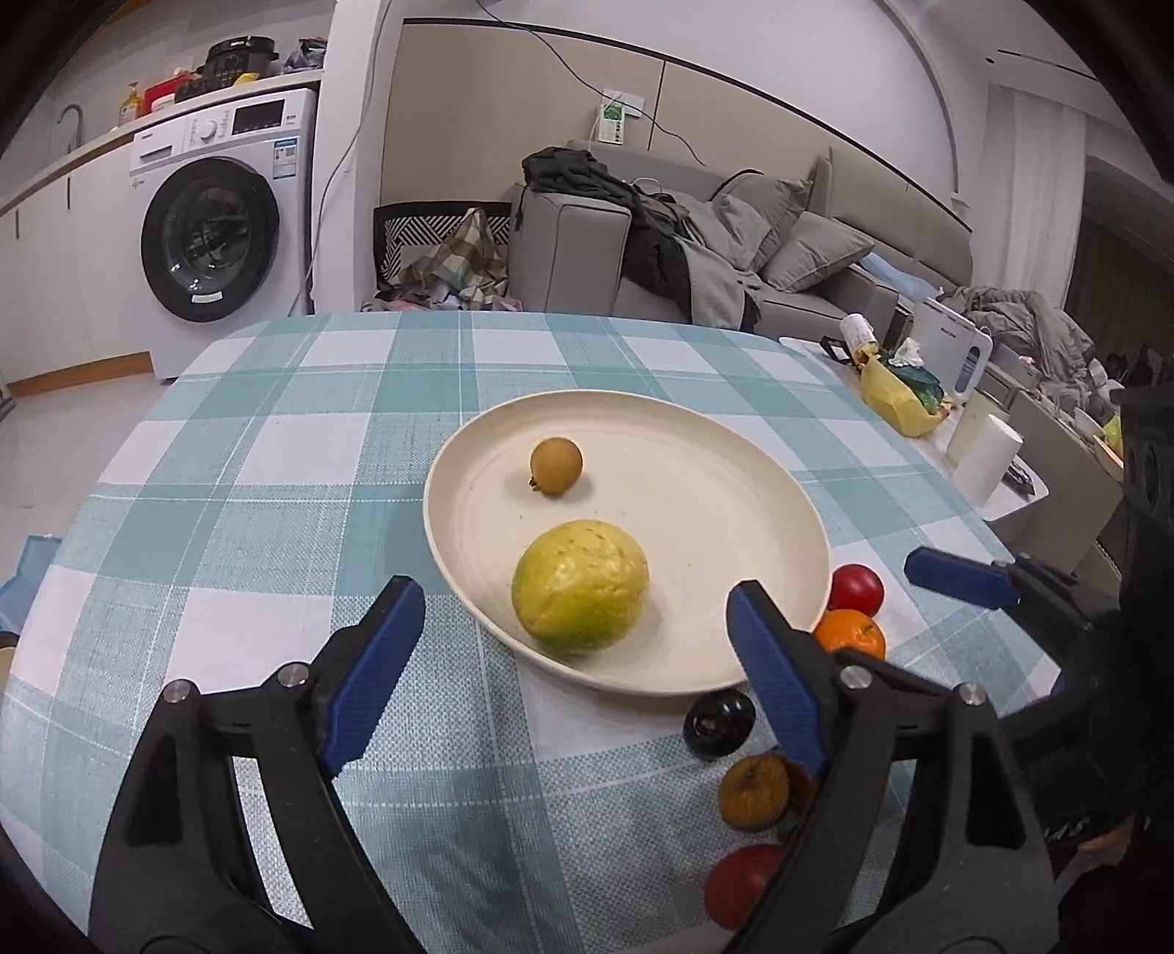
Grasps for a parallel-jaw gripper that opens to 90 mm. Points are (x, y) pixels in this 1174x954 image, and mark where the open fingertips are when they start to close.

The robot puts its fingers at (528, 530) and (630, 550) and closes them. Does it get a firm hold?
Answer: No

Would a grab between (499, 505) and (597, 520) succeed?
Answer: No

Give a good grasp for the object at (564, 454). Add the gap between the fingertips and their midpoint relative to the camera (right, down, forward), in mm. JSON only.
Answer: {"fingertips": [[510, 467], [599, 482]], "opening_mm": 47, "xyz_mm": [-10, 8, 237]}

